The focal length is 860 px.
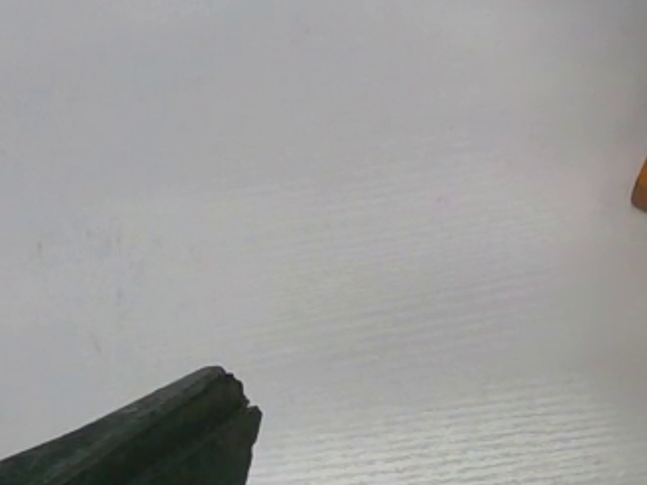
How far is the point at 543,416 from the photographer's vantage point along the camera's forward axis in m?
0.30

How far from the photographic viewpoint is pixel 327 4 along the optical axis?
1.301 feet

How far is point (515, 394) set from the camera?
0.31 metres

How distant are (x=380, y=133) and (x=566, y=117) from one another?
7.8cm

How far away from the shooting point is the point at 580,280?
1.058 ft

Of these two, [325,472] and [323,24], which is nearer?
[325,472]

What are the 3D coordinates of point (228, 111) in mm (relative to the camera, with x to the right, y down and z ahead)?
(-37, -55, 385)

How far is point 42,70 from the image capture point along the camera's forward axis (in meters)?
0.41

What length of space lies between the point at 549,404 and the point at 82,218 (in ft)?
0.67

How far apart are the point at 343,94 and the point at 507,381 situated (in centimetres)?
14.3

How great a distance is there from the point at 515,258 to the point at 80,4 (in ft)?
0.76

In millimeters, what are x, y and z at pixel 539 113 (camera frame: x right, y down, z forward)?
(90, -54, 354)

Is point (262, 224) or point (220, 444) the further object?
point (262, 224)

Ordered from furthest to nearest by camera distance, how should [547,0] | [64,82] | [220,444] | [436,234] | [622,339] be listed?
[64,82] > [547,0] > [436,234] > [622,339] > [220,444]

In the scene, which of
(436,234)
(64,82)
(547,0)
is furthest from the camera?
(64,82)

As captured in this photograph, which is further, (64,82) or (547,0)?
(64,82)

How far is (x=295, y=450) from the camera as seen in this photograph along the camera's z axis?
0.32 m

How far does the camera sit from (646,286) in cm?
31.6

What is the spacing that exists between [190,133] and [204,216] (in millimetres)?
40

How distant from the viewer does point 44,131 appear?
1.309ft

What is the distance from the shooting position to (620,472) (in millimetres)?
291

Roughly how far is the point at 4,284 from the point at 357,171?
145 millimetres

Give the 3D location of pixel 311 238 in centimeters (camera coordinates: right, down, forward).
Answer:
(-0.3, -0.1, 35.3)
